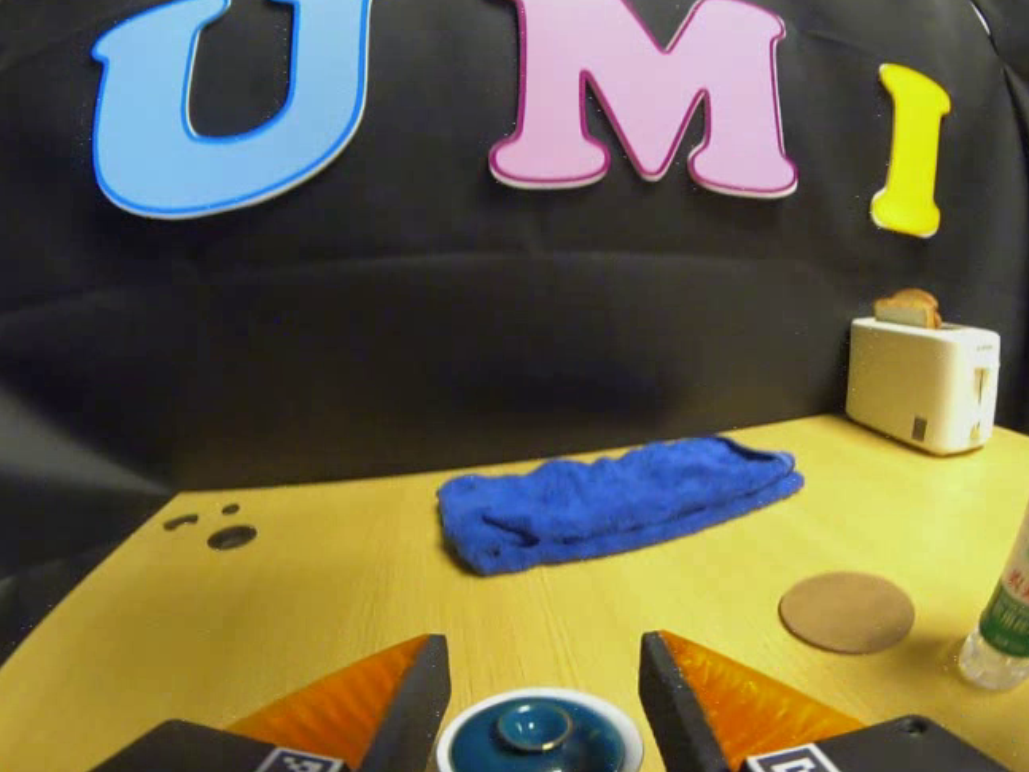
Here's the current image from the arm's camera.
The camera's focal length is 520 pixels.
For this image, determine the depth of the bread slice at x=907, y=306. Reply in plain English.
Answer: The bread slice at x=907, y=306 appears at a camera distance of 51.3 cm.
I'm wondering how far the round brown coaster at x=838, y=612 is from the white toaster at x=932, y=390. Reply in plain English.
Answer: The Euclidean distance from the white toaster at x=932, y=390 to the round brown coaster at x=838, y=612 measures 37.8 cm.
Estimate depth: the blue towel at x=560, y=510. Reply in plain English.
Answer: The z-distance from the camera to the blue towel at x=560, y=510 is 42.4 cm.
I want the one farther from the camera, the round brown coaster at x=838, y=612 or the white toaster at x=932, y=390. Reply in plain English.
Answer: Of the round brown coaster at x=838, y=612 and the white toaster at x=932, y=390, the camera is farther from the white toaster.
